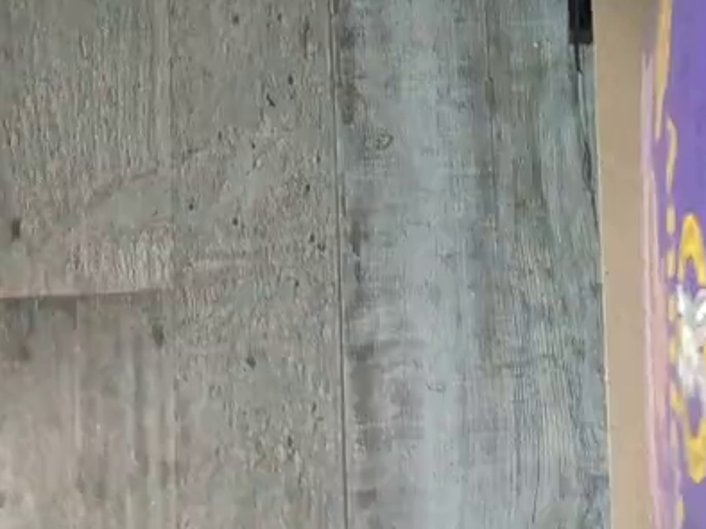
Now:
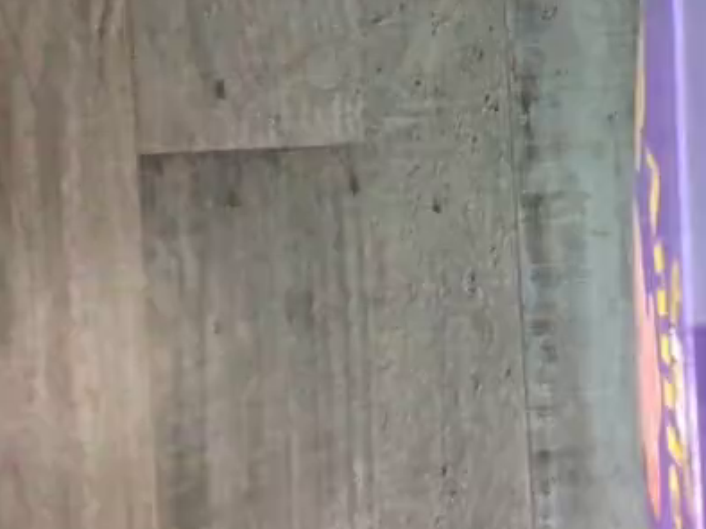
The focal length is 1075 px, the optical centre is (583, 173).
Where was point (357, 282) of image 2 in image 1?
[158, 447]
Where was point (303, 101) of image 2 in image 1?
[106, 242]
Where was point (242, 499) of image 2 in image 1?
out of view
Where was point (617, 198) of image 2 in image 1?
[457, 349]
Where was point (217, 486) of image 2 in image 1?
out of view
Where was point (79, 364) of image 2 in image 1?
out of view
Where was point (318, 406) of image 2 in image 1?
out of view
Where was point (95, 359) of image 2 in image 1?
out of view
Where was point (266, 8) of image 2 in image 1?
[69, 139]
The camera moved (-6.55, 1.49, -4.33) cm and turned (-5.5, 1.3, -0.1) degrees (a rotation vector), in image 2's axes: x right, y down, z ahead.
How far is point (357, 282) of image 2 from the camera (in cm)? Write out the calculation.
Same point in image 1: (158, 447)
Lens distortion: small
With the camera's turn undone = (158, 447) rotated by (5.5, -1.3, 0.1) degrees = (138, 341)
Shift in x = 138 - 357 = -219 px
Pixels from centre = 138 - 583 = -445 px
Depth = (focal length * move right - pixels from centre * move ahead) / shift = (1075 * (-6.55) - (-445) * (-4.33)) / (-219) = (-7041.25 - 1926.85) / (-219) = -8968.1 / (-219) = 41.0 cm
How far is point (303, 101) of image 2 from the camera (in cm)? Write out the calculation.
Same point in image 1: (106, 242)
Lens distortion: small
With the camera's turn undone = (106, 242) rotated by (5.5, -1.3, 0.1) degrees = (77, 138)
Shift in x = 77 - 303 = -226 px
Pixels from centre = 77 - 583 = -506 px
Depth = (focal length * move right - pixels from centre * move ahead) / shift = (1075 * (-6.55) - (-506) * (-4.33)) / (-226) = (-7041.25 - 2190.98) / (-226) = -9232.23 / (-226) = 40.9 cm
